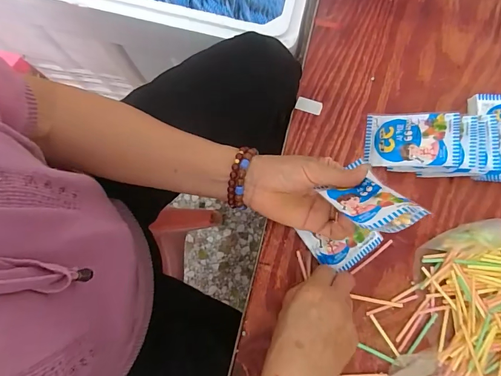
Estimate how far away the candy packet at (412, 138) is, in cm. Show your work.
Endpoints: (364, 143), (460, 140)
True size ~ 11.4 cm
Size in the image = sqrt((460 - 364)**2 + (143 - 140)**2) = 96 px
Focal length ~ 360 px
Depth = focal length * true size / size in the image = 360 * 11.4 / 96 = 42.8 cm
